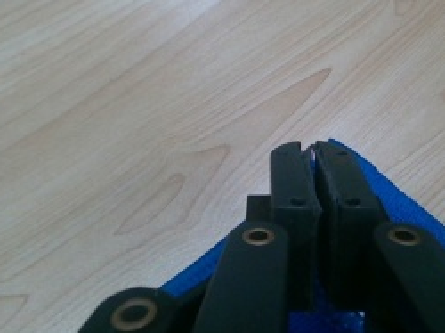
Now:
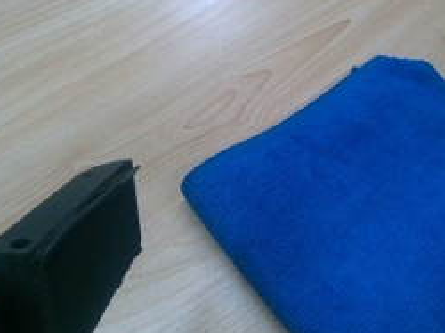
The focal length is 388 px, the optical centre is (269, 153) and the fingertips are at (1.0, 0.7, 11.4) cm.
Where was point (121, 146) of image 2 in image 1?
[32, 264]
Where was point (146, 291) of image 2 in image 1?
out of view
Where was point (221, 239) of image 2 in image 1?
out of view
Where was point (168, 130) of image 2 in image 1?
[94, 238]
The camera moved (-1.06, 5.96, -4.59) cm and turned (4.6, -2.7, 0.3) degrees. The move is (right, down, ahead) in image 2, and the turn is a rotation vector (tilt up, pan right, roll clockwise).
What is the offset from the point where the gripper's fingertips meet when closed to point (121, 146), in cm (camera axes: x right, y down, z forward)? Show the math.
In image 1: (32, 264)
Lens distortion: small
Without the rotation = (32, 264) rotated by (-4.6, 2.7, -0.3) degrees = (51, 296)
Shift in y = 296 - 146 = 150 px
Pixels from centre = 296 - 153 = 143 px
Depth = (focal length * move down - pixels from centre * move ahead) / shift = (388 * 5.96 - 143 * (-4.59)) / 150 = (2312.48 - (-656.37)) / 150 = 2968.85 / 150 = 19.8 cm
Right of the camera = (x - centre x) * depth / focal length = (121 - 269) * 19.8 / 388 = -7.6 cm
Down from the camera = (y - centre y) * depth / focal length = (146 - 153) * 19.8 / 388 = -0.4 cm
Offset = (right, down, depth) - fingertips = (-7.6, -0.4, 19.8) - (1.0, 0.7, 11.4) = (-8.6, -1.1, 8.4) cm
Between the fingers? no
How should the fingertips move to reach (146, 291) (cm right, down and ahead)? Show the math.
In image 1: out of view, so can't triangulate
Depth by eye: about 16.1 cm
Right of the camera = (x - centre x) * depth / focal length = (146 - 269) * 16.1 / 388 = -5.1 cm
Down from the camera = (y - centre y) * depth / focal length = (291 - 153) * 16.1 / 388 = 5.7 cm
Offset = (right, down, depth) - fingertips = (-5.1, 5.7, 16.1) - (1.0, 0.7, 11.4) = (-6.1, 5.0, 4.7) cm
Between the fingers? no
